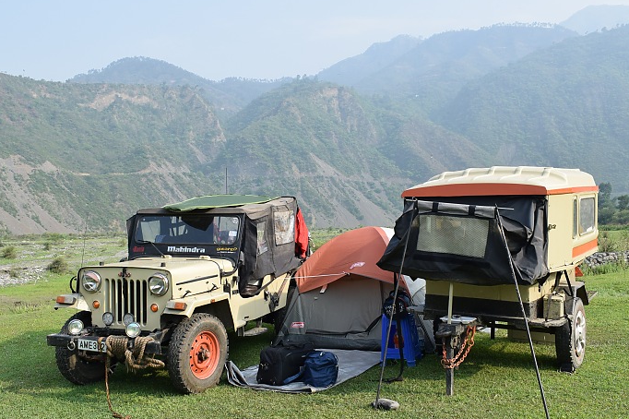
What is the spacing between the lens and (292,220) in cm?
1170

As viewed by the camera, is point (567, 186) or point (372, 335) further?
point (372, 335)

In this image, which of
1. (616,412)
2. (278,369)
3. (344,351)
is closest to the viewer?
(616,412)

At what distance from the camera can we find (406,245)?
8.03m

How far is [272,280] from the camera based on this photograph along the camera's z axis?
1059 cm

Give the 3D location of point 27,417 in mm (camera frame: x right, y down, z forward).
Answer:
(-3319, 2403, 7185)

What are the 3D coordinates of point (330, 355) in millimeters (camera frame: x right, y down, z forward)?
(223, 2031, 8734)

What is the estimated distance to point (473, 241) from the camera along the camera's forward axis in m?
7.86

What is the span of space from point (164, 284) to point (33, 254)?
40050 mm

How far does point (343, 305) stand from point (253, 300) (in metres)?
1.65

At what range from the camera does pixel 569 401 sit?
743cm

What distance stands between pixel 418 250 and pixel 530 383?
2240mm

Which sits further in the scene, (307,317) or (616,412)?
(307,317)

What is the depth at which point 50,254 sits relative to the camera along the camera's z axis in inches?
1730

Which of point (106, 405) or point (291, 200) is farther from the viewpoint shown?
point (291, 200)

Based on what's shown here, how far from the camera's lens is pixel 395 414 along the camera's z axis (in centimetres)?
709

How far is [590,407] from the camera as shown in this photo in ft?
23.6

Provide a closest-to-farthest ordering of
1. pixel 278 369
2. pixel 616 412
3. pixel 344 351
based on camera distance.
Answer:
pixel 616 412, pixel 278 369, pixel 344 351

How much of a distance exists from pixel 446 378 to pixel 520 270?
1.60m

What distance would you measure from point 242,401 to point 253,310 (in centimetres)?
230

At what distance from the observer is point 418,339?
9632mm

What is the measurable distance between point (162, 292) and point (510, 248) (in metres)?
4.44

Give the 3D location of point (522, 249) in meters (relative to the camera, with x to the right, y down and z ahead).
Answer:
(2.58, 0.50, 7.88)
